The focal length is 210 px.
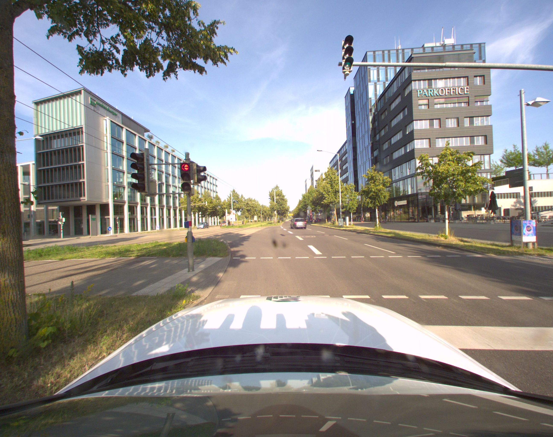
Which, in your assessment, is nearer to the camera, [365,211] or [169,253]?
[169,253]

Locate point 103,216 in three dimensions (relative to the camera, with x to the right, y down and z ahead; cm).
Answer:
(-4008, -26, 4683)

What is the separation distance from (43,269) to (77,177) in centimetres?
4759

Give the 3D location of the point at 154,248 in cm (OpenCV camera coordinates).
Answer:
(-675, 166, 1114)

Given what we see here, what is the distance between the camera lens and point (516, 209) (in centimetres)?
3338

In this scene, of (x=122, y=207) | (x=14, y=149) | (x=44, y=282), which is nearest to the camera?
(x=14, y=149)

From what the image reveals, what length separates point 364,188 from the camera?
66.1 ft

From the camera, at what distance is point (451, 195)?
10795mm

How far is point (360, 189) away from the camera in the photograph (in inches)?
821

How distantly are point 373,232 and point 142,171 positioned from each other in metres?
17.3

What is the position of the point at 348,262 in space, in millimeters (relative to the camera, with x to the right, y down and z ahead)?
(2249, 1497, 6861)

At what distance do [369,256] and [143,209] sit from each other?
220 feet

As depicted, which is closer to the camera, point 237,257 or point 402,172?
point 237,257

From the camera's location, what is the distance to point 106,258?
338 inches

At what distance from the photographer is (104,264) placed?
7387mm

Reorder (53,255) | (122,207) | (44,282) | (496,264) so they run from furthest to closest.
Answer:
(122,207) → (53,255) → (496,264) → (44,282)

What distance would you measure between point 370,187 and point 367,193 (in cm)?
76

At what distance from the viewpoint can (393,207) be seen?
141ft

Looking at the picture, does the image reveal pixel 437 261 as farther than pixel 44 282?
Yes

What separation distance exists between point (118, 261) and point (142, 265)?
182 centimetres

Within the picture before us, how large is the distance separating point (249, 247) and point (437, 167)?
1113cm

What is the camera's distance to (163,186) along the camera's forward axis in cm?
6344

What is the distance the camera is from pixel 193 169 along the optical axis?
6.36 m
